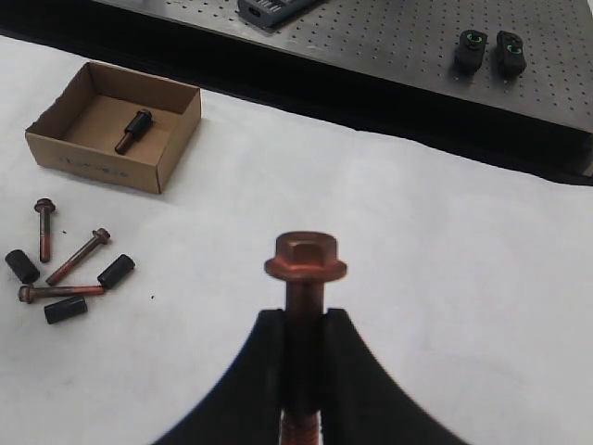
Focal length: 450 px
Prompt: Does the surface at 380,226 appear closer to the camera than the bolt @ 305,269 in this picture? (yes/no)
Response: no

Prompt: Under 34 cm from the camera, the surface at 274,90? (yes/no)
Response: no

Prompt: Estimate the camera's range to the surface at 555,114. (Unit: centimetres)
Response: ~64.6 cm

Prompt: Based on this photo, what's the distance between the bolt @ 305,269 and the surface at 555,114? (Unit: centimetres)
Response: ~66.5 cm

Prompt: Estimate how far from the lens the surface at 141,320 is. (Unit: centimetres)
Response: ~44.4 cm

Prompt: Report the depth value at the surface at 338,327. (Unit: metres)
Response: ~0.095 m

